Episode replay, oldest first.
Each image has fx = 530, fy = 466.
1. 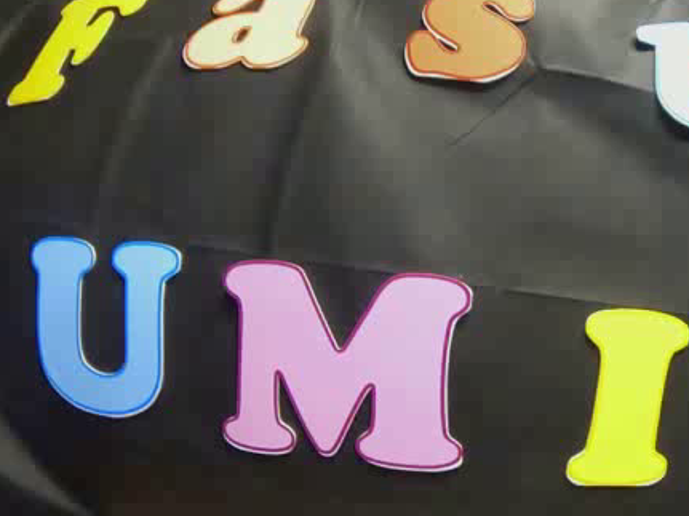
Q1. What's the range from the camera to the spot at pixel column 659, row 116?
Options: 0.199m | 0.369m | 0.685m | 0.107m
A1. 0.685m

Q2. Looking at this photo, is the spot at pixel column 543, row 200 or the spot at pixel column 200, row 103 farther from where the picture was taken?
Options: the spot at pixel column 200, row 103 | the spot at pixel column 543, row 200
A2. the spot at pixel column 200, row 103

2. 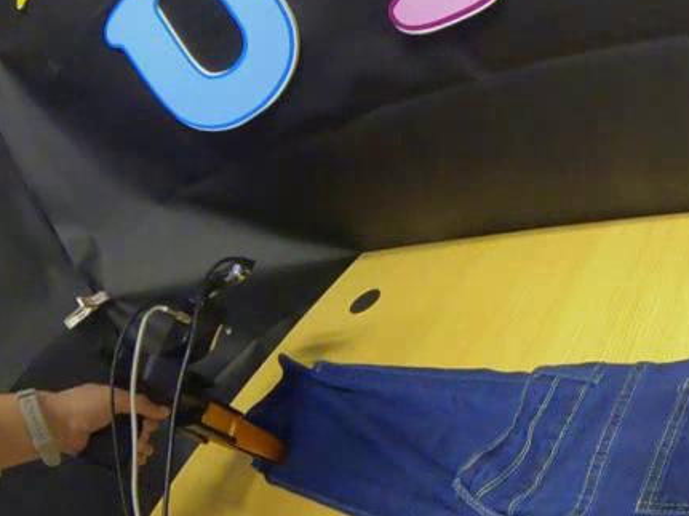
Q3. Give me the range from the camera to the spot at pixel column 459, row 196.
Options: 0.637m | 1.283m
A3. 0.637m

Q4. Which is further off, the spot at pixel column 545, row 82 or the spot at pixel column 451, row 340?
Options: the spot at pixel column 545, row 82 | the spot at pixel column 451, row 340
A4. the spot at pixel column 451, row 340

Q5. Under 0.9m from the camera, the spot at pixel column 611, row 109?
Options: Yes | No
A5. Yes

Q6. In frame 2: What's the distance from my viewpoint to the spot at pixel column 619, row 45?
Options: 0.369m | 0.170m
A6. 0.369m

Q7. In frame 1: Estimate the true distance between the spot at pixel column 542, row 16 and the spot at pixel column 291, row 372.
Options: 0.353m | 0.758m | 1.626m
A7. 0.758m

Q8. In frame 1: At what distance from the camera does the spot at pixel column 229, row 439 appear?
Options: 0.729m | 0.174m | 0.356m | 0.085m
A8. 0.729m

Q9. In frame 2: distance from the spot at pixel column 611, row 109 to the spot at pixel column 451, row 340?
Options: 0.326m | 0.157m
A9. 0.326m

